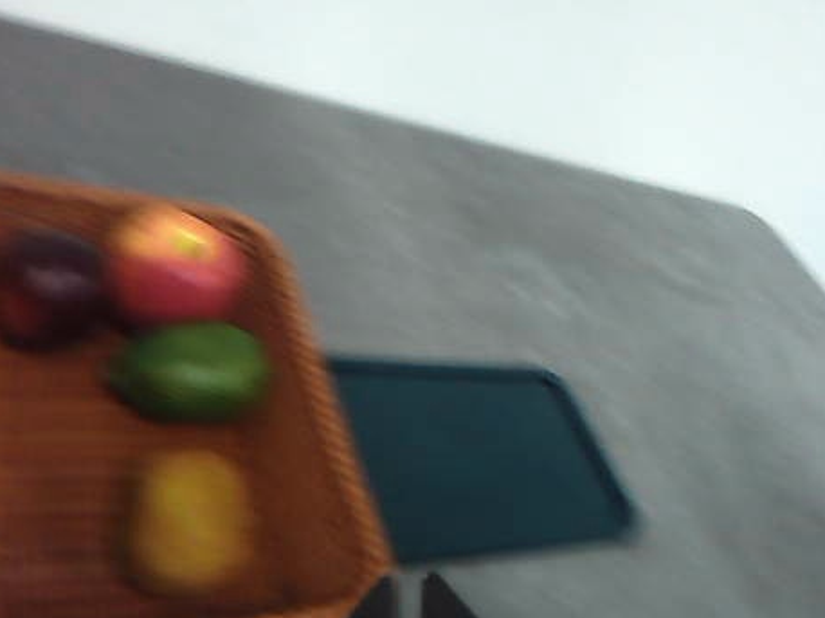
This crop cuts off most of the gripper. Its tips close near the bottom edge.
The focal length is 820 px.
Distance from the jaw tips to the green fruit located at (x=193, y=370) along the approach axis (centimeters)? About 30.2cm.
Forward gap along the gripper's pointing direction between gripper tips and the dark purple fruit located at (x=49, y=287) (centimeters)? Around 30.2cm to go.
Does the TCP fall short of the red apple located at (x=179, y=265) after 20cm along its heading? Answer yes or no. Yes
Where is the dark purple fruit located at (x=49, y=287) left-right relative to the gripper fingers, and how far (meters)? It comes to 0.183m left.
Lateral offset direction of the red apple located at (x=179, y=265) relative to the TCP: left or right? Hmm, left.
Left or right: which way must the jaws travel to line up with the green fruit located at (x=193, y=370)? From what I can see, left.
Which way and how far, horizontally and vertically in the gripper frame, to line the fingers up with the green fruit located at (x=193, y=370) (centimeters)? The gripper should go 11.5cm left and 6.3cm down.
